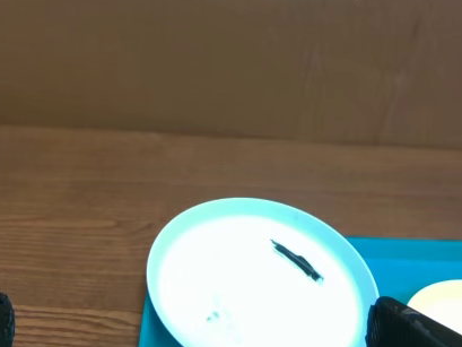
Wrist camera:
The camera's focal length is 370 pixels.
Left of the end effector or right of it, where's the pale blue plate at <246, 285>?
Looks like right.
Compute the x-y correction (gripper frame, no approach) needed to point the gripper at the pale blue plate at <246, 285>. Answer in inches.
Go 1.9 inches right and 5.7 inches down.
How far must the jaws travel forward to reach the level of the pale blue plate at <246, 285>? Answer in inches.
6.8 inches or so.
